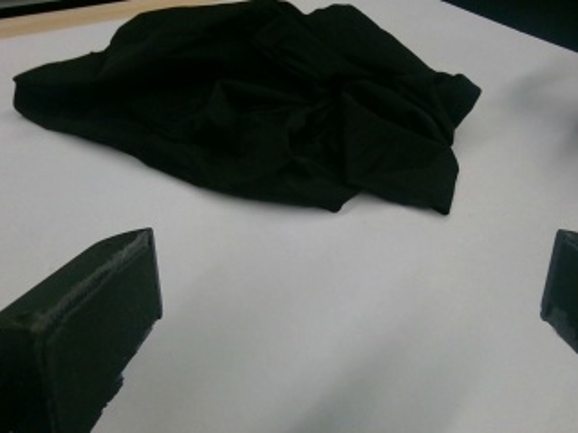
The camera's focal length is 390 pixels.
**Ranking the surface at [125, 322] and the surface at [392, 165] by distance from the camera, which comes out farther?**
The surface at [392, 165].

**Okay, the surface at [232, 211] versus the surface at [461, 110]: which one's closer to the camera?**
The surface at [232, 211].

**At which pixel can you see the cloth, and how far away, in millimetres?**
[259, 100], 265 mm

